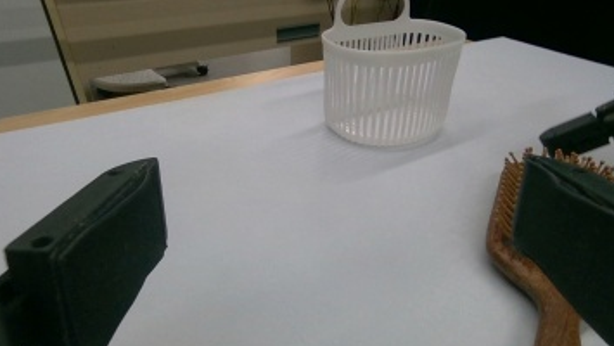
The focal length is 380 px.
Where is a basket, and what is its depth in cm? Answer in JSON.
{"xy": [391, 59], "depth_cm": 30.0}
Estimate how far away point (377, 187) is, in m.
0.30
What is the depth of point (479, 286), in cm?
21.8
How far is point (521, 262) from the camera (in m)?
0.21
